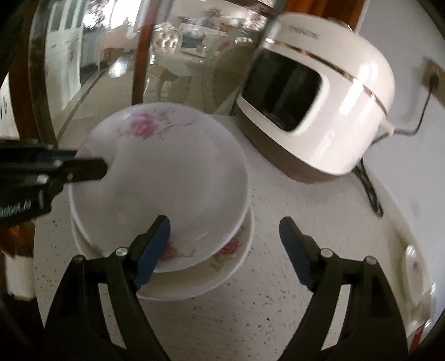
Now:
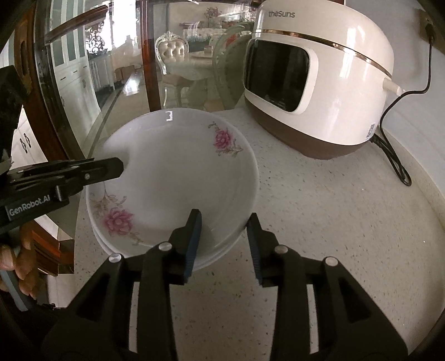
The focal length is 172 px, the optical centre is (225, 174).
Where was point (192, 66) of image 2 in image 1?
[181, 61]
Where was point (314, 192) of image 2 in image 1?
[297, 217]
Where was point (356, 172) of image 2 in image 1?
[334, 199]
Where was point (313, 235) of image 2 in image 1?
hidden
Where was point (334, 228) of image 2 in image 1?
hidden
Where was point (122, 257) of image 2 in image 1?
on the gripper
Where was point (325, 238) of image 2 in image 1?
hidden
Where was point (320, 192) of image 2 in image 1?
[303, 218]
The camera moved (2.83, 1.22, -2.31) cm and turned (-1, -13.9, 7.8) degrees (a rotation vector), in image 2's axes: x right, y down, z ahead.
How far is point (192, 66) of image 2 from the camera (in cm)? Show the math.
Same point in image 1: (181, 61)
Lens distortion: too large to triangulate
Estimated depth ≈ 38.3 cm
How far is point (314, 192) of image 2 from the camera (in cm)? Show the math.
Same point in image 1: (297, 217)
Lens distortion: too large to triangulate
Estimated depth ≈ 18.4 cm
